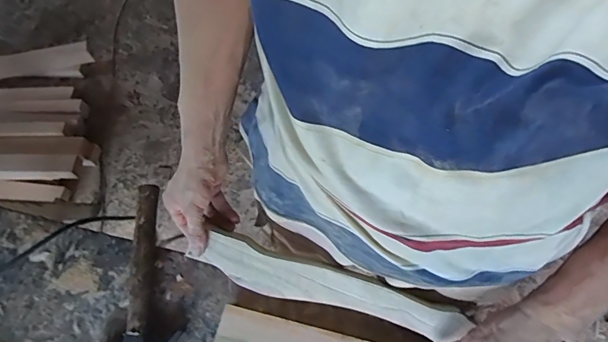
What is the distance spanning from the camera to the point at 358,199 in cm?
33.4

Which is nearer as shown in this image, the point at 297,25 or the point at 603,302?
the point at 297,25

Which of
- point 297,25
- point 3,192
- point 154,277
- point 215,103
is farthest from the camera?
point 3,192

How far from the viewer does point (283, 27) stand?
267 millimetres

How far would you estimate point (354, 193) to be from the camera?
0.331 m

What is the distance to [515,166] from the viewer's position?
0.282 m

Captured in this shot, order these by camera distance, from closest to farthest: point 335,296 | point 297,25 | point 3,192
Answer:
point 297,25
point 335,296
point 3,192

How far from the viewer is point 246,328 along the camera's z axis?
0.605 m

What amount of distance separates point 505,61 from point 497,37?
0.043ft

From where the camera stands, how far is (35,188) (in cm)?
137.7

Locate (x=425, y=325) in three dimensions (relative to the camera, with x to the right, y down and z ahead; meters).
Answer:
(0.168, 0.215, 0.593)

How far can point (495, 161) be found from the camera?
0.278 metres

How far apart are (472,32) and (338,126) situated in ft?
0.356

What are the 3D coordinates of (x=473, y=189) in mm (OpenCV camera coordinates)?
(115, 13, 294)

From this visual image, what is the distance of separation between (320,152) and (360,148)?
3.1 centimetres

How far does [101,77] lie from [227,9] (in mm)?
1341

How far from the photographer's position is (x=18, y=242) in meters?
0.694

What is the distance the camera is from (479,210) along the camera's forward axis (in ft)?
1.015

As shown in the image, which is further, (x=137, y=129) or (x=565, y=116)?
(x=137, y=129)

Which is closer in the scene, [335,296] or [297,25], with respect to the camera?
[297,25]

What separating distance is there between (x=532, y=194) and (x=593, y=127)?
5.6 centimetres

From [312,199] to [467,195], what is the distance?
0.180m

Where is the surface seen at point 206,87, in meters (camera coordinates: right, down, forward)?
(-0.115, -0.098, 0.508)
